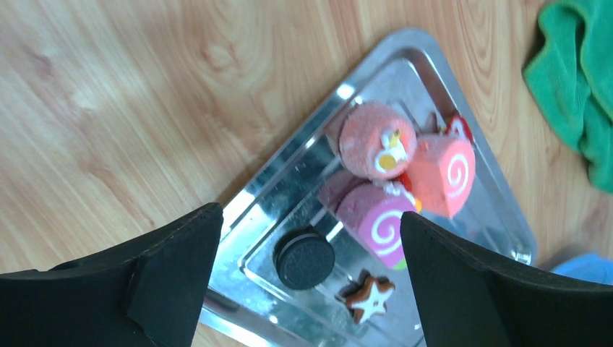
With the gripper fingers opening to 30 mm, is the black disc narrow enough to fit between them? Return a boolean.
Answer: false
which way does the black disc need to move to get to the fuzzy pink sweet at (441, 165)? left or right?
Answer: right
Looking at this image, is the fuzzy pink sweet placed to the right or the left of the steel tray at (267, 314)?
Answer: right
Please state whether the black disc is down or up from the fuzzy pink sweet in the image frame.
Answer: down
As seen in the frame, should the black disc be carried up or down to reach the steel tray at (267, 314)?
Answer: down
